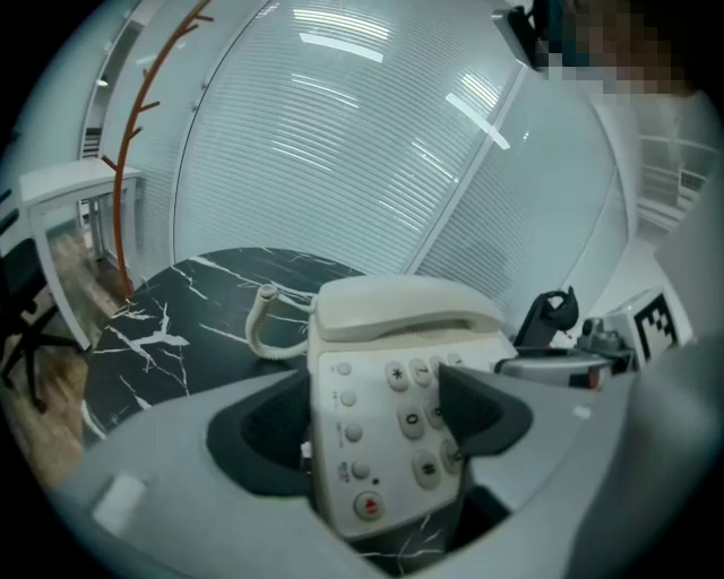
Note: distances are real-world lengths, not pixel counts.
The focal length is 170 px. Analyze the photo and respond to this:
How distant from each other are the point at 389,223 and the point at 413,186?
16.1 cm

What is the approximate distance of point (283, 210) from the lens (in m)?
0.558

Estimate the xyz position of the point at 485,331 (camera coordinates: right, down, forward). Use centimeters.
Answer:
(10.0, 3.6, 12.2)

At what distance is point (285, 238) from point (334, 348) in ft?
2.058

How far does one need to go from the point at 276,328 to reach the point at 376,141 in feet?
2.042

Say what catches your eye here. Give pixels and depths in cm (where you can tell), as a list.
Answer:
- table (170, 328)
- keys (413, 421): 7.6 cm
- coat rack (120, 187)
- coiled cord (253, 326)

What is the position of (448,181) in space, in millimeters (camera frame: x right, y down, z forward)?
(308, -396, 532)

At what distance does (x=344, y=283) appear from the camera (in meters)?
0.109

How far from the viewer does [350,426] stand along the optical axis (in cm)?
7.1

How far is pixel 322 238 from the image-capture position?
61.8 centimetres

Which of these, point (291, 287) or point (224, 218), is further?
point (224, 218)

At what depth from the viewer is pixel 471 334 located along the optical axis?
0.120 metres

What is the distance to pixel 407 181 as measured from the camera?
534 millimetres

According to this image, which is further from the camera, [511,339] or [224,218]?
[511,339]

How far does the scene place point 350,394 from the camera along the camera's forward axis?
0.081 m

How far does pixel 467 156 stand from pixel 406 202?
0.304m

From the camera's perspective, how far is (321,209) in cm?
56.9

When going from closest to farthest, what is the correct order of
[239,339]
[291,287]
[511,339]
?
[239,339] → [291,287] → [511,339]
